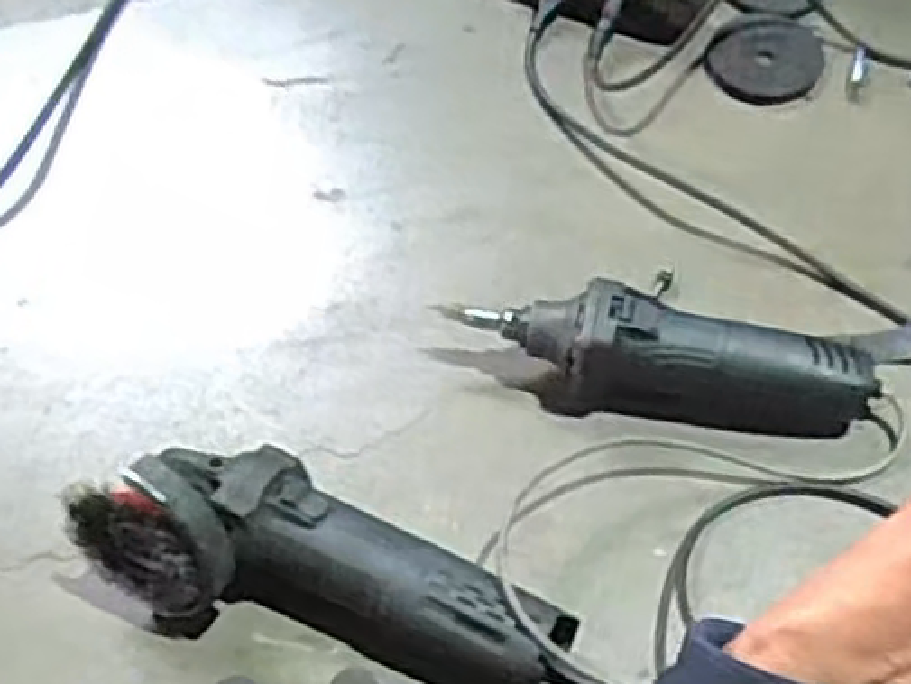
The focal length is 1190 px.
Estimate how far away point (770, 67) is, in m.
0.974
